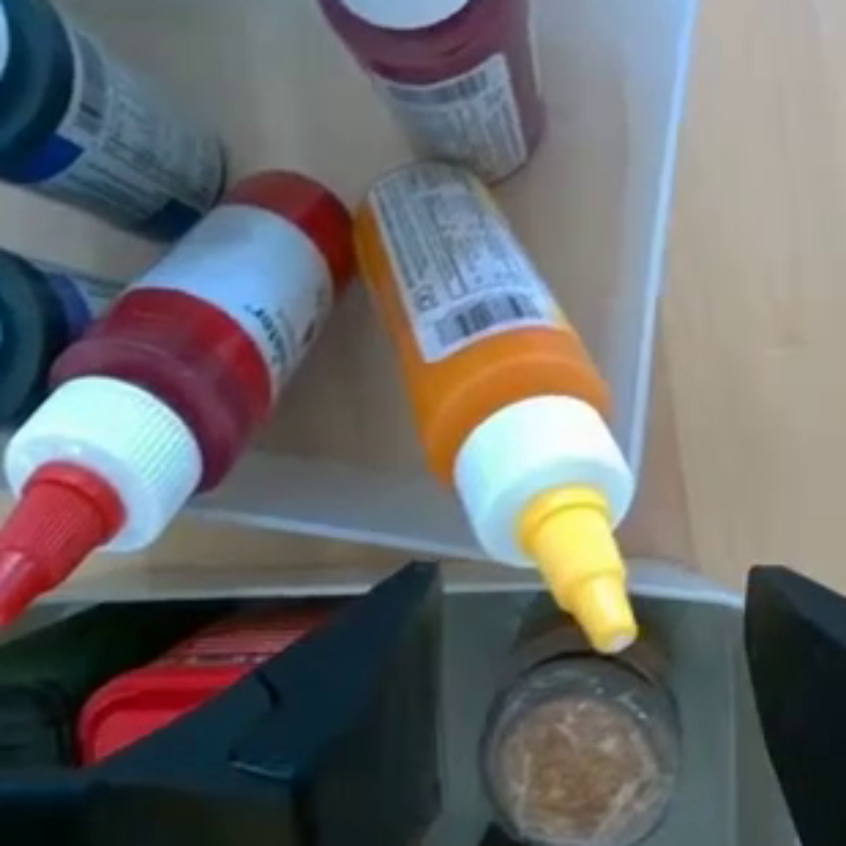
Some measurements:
the yellow-tipped orange bottle located at (x=511, y=397) real width (cm) = 3
line length the red-capped bottle located at (x=178, y=369) to the yellow-tipped orange bottle located at (x=511, y=397) (cm) = 6
